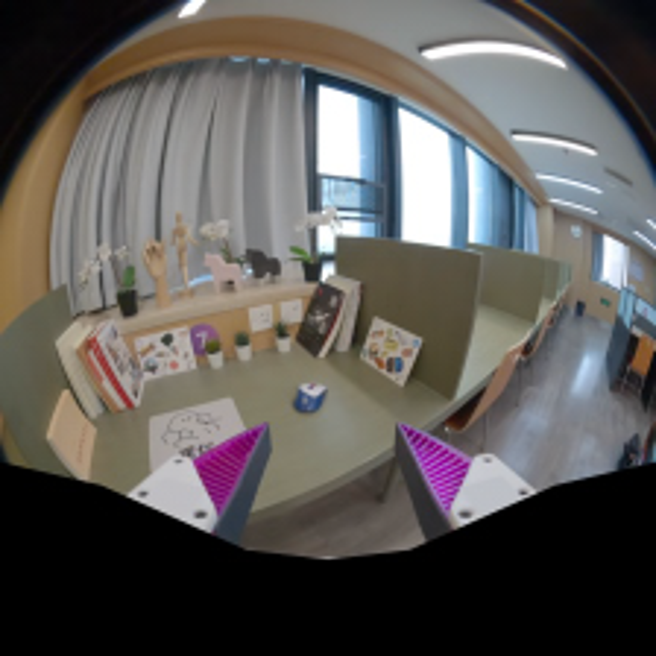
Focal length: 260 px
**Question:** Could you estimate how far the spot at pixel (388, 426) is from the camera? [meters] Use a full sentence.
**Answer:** The range from the camera to the spot at pixel (388, 426) is 0.561 m.

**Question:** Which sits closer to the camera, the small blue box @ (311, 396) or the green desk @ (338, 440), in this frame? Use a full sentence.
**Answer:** Between the small blue box @ (311, 396) and the green desk @ (338, 440), the one closer to the camera is the green desk.

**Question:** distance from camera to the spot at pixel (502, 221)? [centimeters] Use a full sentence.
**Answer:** The distance from the camera to the spot at pixel (502, 221) is 289.5 cm.

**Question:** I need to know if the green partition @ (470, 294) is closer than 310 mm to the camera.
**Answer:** No

